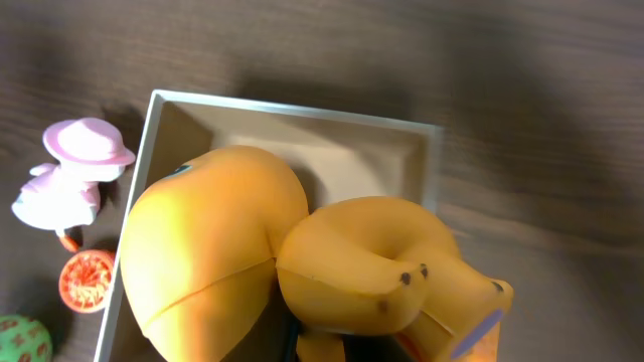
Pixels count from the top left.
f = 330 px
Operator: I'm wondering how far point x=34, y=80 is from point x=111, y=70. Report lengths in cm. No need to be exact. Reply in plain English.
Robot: Going straight from point x=111, y=70 to point x=34, y=80 covers 8 cm.
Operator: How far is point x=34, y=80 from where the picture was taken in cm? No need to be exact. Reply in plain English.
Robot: Relative to the camera, point x=34, y=80 sits at a depth of 33 cm.
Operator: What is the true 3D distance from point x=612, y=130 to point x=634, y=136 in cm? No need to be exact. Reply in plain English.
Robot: Between point x=612, y=130 and point x=634, y=136, the distance is 2 cm.
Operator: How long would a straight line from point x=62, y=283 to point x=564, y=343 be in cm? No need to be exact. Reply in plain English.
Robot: The distance separating point x=62, y=283 and point x=564, y=343 is roughly 43 cm.
